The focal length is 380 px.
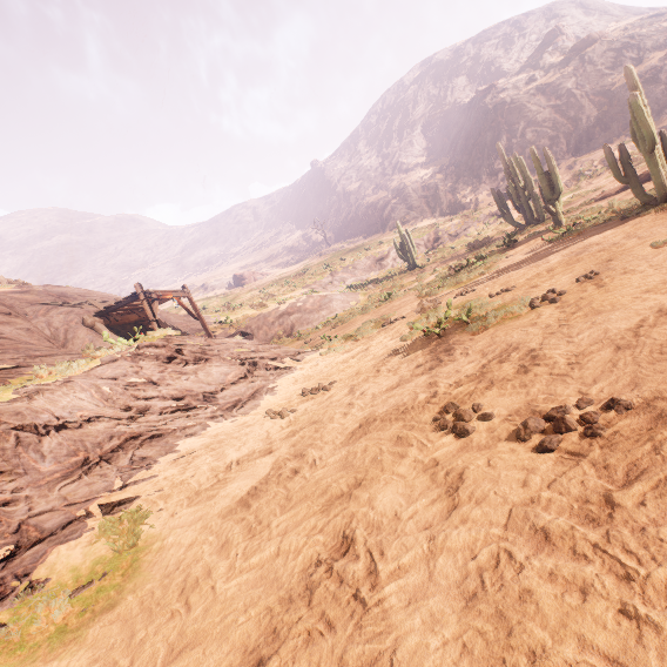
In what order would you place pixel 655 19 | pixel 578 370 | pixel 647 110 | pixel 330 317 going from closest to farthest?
pixel 578 370 → pixel 647 110 → pixel 330 317 → pixel 655 19

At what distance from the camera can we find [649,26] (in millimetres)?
52835

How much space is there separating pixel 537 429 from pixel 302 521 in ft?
7.18

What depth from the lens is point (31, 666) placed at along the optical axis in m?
2.88

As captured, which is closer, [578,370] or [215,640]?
[215,640]

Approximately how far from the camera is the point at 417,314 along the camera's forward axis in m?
10.5

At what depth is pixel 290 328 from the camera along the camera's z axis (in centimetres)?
2199

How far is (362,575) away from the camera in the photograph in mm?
2467

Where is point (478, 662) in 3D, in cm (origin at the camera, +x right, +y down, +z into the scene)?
(65, 147, 168)

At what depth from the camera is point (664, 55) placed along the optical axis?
41.1 m

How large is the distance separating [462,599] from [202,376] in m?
7.68

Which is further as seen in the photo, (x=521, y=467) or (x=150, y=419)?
(x=150, y=419)

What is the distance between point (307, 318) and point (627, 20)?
89.9 metres

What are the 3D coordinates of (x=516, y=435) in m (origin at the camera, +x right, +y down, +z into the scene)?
(1.52, 0.85, 3.11)

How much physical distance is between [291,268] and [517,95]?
147ft

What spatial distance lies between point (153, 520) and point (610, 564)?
4.29m

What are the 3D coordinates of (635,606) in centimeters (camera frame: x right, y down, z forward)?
(128, 115, 158)

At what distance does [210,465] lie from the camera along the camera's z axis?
5.26 metres

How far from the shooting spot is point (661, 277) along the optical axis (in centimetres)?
514

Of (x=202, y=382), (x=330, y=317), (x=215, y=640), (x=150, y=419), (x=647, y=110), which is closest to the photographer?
(x=215, y=640)

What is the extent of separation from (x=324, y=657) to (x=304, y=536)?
115 cm

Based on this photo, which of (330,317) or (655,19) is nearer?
(330,317)

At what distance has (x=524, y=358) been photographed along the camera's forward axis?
182 inches
